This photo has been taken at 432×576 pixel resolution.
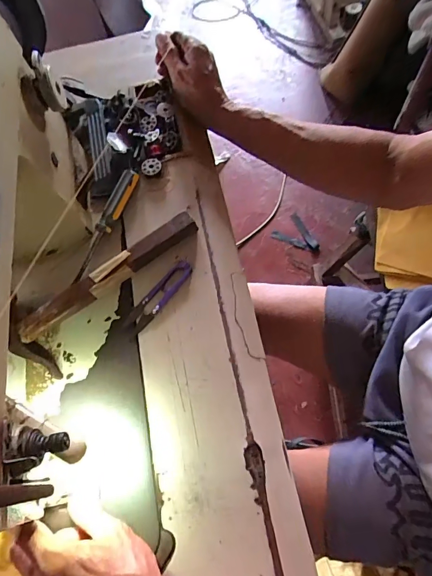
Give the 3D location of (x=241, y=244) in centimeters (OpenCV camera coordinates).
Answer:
(8.8, -15.2, 133.8)

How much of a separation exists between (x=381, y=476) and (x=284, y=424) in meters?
0.633

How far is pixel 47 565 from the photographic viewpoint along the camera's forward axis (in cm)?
27.1

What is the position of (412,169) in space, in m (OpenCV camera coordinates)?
(0.207, -0.125, 0.406)

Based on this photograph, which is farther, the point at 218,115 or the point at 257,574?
the point at 218,115

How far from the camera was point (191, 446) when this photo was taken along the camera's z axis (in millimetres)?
363

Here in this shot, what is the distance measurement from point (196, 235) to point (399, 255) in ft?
1.566

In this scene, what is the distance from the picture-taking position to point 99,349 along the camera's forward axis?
1.342 feet

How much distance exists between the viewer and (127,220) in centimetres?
47.6

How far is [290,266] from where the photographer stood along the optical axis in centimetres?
131.9

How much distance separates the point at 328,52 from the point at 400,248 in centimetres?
143.3

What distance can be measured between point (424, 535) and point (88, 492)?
368mm

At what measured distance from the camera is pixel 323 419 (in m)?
1.100

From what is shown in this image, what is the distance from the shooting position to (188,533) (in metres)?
0.336

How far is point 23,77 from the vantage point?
1.194 feet

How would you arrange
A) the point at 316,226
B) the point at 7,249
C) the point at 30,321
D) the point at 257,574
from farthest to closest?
the point at 316,226, the point at 30,321, the point at 257,574, the point at 7,249

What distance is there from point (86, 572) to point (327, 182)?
46.6 cm

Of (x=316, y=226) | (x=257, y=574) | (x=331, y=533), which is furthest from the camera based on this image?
(x=316, y=226)

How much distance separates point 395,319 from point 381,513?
0.796ft

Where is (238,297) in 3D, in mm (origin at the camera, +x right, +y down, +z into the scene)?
(25, 11, 429)

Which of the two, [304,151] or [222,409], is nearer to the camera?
[222,409]

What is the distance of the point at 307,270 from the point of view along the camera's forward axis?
1.289 meters

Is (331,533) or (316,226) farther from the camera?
(316,226)
